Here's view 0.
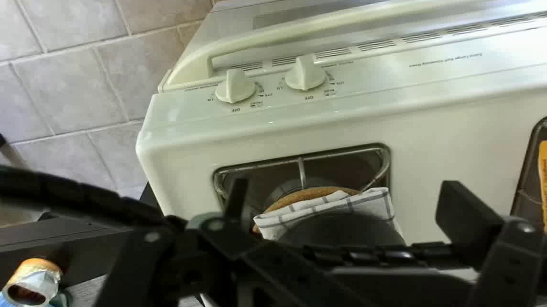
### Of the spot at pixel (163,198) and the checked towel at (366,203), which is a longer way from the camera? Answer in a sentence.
Ranking the spot at pixel (163,198) and the checked towel at (366,203) by depth, the farther comes out as the spot at pixel (163,198).

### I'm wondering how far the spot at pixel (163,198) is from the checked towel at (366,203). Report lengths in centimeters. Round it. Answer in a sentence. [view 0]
From the checked towel at (366,203) to the spot at pixel (163,198) it is 25 centimetres.

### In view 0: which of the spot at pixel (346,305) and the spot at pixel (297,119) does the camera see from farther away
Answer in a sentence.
Seen from the camera, of the spot at pixel (346,305) and the spot at pixel (297,119) the further one is the spot at pixel (297,119).

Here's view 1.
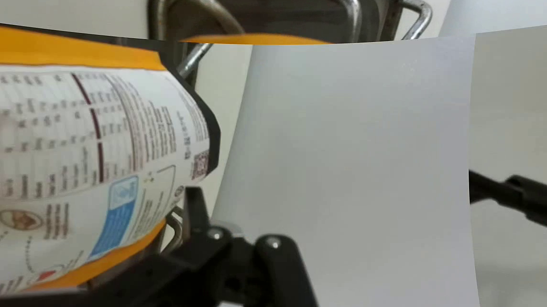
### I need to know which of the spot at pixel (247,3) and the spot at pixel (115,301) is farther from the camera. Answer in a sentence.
Of the spot at pixel (247,3) and the spot at pixel (115,301), the one with the larger depth is the spot at pixel (247,3).

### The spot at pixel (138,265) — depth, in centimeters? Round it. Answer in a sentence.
Seen from the camera, the spot at pixel (138,265) lies at a depth of 10 centimetres.

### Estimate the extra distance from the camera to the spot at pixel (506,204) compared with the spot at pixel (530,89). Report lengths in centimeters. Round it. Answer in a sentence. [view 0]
The range offset of the spot at pixel (506,204) beyond the spot at pixel (530,89) is 9 centimetres.

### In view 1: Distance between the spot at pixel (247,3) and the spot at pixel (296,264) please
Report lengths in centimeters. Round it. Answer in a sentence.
A straight line from the spot at pixel (247,3) to the spot at pixel (296,264) would be 15 centimetres long.

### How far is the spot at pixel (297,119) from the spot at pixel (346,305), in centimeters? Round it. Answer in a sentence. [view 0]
Measured point to point, the spot at pixel (297,119) and the spot at pixel (346,305) are 33 centimetres apart.

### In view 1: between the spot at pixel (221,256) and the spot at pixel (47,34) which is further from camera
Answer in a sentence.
Checking the spot at pixel (221,256) against the spot at pixel (47,34), the farther from the camera turns out to be the spot at pixel (47,34).

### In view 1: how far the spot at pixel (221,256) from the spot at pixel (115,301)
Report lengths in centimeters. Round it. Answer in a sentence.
The actual distance between the spot at pixel (221,256) and the spot at pixel (115,301) is close to 3 centimetres.

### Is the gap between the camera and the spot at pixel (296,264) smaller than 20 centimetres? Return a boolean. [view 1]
True

